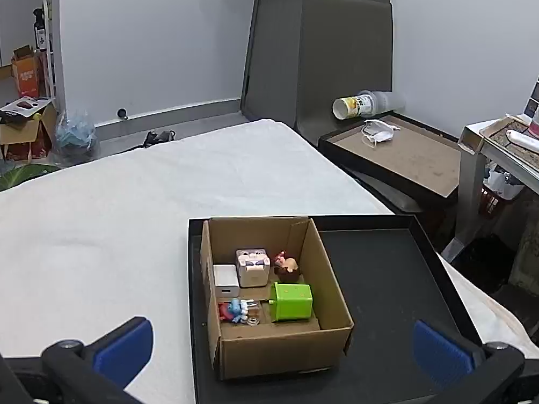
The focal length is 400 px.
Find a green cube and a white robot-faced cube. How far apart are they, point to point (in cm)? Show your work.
Green cube: pixel (291, 301), depth ≈ 52.1 cm
White robot-faced cube: pixel (254, 267), depth ≈ 56.2 cm
Difference in the image plane ≈ 6.5 cm
Depth difference = 56.2 − 52.1 = 4.1 cm
Distance = √(difference in the image plane² + depth difference²) = √(6.5² + 4.1²) = 7.7 cm
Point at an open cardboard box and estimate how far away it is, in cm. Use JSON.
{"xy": [278, 353], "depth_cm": 43.7}
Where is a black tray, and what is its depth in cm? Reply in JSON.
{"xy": [385, 292], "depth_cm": 62.4}
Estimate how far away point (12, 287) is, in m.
0.514
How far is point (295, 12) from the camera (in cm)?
154.8
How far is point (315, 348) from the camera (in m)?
0.446
